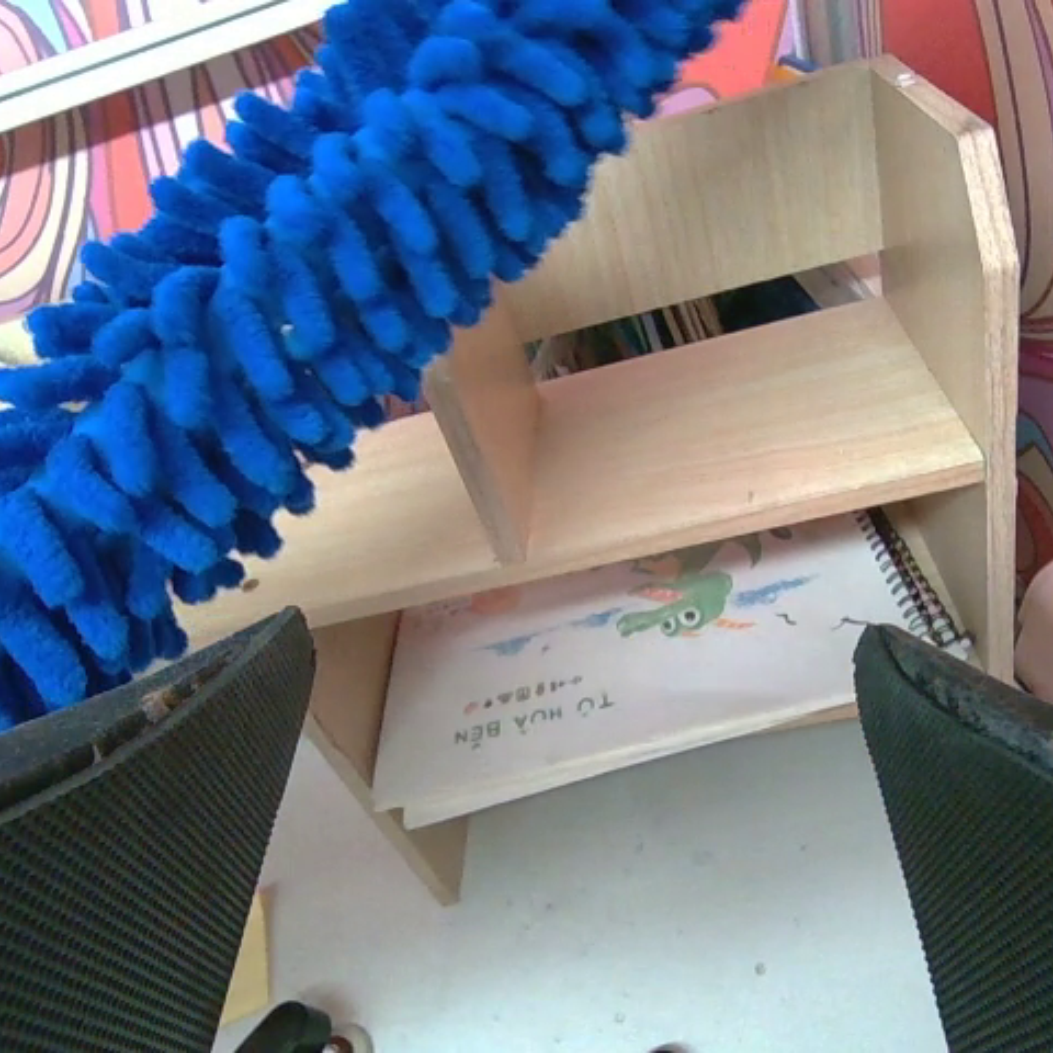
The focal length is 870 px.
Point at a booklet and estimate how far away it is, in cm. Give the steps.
Position in the image: (637, 659)
Edge pixels: (381, 728), (933, 574)
Apparent size = sqrt((933 - 381)^2 + (728 - 574)^2) = 573 px
True size ≈ 29.8 cm
Distance from the camera = focal length * true size / apparent size = 870 * 29.8 / 573 = 45.2 cm
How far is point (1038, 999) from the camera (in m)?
0.090
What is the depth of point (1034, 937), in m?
0.091
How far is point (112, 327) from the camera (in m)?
0.152
